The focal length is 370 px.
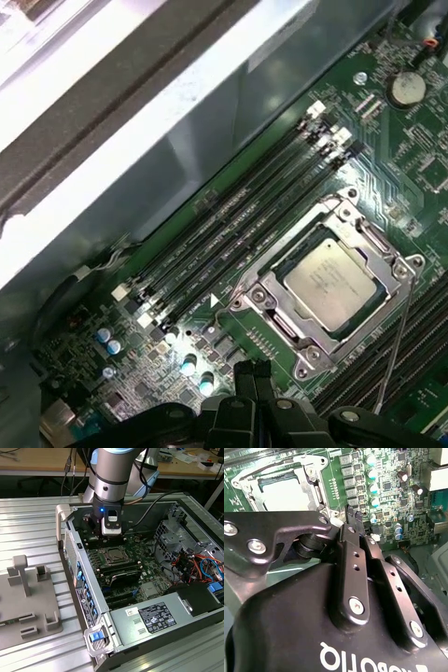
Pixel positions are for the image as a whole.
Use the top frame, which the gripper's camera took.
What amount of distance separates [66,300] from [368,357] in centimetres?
17.0

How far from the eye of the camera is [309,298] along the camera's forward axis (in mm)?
209

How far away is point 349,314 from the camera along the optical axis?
0.685 ft

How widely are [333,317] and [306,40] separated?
143 millimetres

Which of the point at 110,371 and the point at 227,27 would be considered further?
the point at 110,371

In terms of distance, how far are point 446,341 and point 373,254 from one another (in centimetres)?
6.7

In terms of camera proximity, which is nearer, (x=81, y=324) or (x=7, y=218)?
(x=7, y=218)

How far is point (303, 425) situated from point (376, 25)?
0.737 ft

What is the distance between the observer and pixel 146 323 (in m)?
0.197

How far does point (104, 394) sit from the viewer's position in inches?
8.36

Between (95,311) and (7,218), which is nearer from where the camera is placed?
(7,218)

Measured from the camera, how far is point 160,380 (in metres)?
0.213

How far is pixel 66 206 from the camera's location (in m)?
0.069

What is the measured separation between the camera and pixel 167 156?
12.9 cm

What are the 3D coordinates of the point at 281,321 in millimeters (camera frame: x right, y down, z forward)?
(33, 56, 210)

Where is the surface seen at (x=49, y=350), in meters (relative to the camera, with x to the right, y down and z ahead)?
(-0.103, 0.075, 0.213)

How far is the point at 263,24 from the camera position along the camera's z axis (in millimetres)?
72
